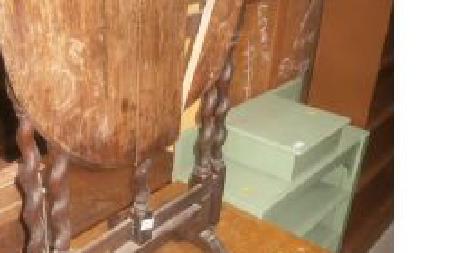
the turned wooden leg at x=37, y=243 distance from the green painted shelf unit at x=288, y=168: 1.22 meters.
range to the turned wooden leg at x=37, y=243: 1.51 meters.
the green painted shelf unit distance from viewpoint: 2.45 meters.
